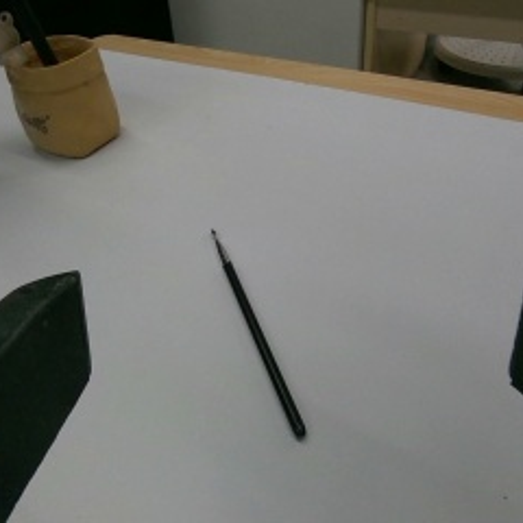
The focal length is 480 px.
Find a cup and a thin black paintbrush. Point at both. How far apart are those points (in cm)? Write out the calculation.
Cup: at (62, 92), depth: about 36.1 cm
Thin black paintbrush: at (275, 373), depth: about 22.2 cm
Offset in the image plane: about 24.1 cm
Depth offset = 36.1 - 22.2 = 13.9 cm
Distance = sqrt(offset in the image plane^2 + depth offset^2) = sqrt(24.1^2 + 13.9^2) = 27.8 cm
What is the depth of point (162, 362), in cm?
23.7
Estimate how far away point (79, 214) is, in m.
0.34
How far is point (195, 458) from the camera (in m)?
0.20
